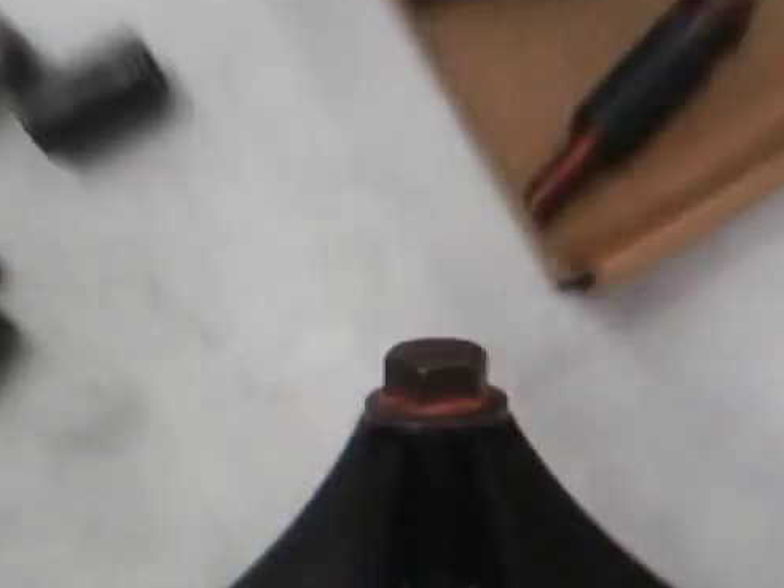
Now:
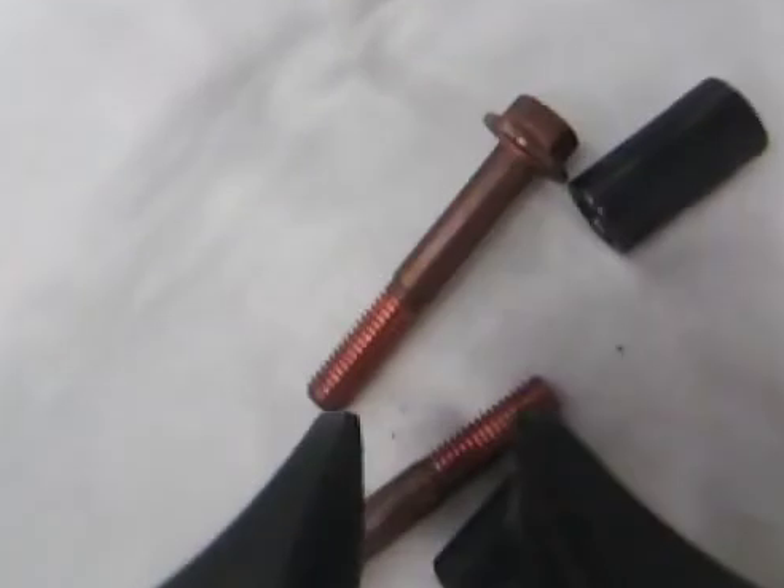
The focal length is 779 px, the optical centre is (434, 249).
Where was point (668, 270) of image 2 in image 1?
[96, 184]
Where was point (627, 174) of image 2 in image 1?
[50, 102]
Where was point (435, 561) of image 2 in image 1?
out of view
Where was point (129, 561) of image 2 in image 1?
out of view
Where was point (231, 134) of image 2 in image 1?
out of view
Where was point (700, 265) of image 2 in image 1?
[120, 185]
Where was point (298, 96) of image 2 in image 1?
out of view
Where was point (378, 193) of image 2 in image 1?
out of view
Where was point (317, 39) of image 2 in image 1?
out of view
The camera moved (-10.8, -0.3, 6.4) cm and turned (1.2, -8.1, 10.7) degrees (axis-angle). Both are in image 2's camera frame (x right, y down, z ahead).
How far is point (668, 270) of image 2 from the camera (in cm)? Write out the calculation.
Same point in image 1: (96, 184)
Lens distortion: small
Corrected for the turn = (96, 184) rotated by (-1.2, 8.1, -10.7) degrees = (215, 254)
Parallax in x = 215 - 668 = -453 px
Pixels from centre = 215 - 434 = -219 px
Depth = (focal length * move right - pixels from centre * move ahead) / parallax = (779 * (-10.8) - (-219) * 6.4) / (-453) = (-8413.2 - (-1401.6)) / (-453) = -7011.6 / (-453) = 15.5 cm
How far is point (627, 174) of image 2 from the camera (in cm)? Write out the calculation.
Same point in image 1: (50, 102)
Lens distortion: small
Corrected for the turn = (50, 102) rotated by (-1.2, 8.1, -10.7) degrees = (162, 186)
Parallax in x = 162 - 627 = -465 px
Pixels from centre = 162 - 434 = -272 px
Depth = (focal length * move right - pixels from centre * move ahead) / parallax = (779 * (-10.8) - (-272) * 6.4) / (-465) = (-8413.2 - (-1740.8)) / (-465) = -6672.4 / (-465) = 14.3 cm
